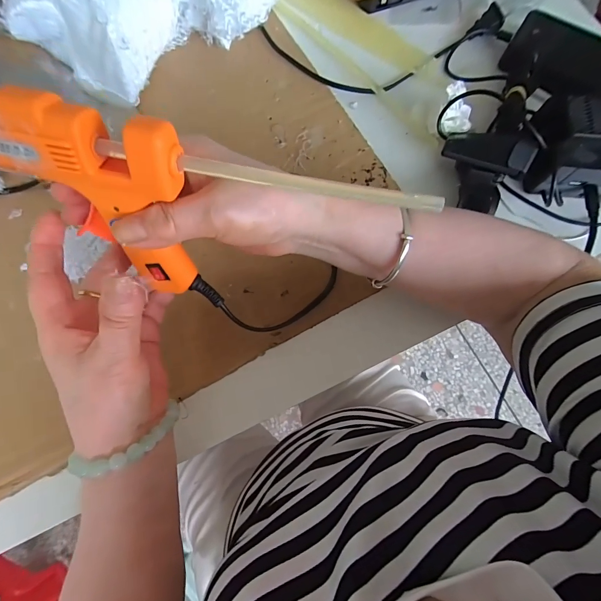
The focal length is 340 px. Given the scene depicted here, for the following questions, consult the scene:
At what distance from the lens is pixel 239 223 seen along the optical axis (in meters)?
0.180

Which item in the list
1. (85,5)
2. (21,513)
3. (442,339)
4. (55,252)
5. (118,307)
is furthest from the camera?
(442,339)

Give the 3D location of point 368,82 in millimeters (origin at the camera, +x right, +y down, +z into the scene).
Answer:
(74, -237, 365)

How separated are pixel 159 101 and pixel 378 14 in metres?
0.282

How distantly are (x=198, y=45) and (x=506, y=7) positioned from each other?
35.6cm

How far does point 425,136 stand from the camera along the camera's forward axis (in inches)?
13.44

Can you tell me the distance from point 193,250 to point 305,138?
16.2cm

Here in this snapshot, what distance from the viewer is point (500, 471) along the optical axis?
18.9 centimetres

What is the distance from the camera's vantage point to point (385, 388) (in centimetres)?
47.2

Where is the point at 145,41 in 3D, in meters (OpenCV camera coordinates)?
(-0.153, -0.256, 0.331)

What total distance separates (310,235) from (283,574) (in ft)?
0.637

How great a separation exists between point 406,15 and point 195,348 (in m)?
0.456

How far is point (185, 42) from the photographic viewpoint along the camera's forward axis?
377 mm

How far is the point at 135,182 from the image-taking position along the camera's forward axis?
159mm

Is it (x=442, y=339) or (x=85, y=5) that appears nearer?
(x=85, y=5)

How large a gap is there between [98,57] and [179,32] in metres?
0.097

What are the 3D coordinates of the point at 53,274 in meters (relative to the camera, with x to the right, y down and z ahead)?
(-0.148, -0.016, 0.202)

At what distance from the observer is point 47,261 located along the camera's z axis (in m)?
0.200

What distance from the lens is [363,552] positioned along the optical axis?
18.0cm

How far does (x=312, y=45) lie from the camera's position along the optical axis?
38.2cm

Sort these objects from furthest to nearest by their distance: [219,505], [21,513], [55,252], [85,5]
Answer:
[219,505] > [85,5] > [21,513] > [55,252]

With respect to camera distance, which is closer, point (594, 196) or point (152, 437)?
point (152, 437)

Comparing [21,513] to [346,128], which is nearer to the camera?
[21,513]
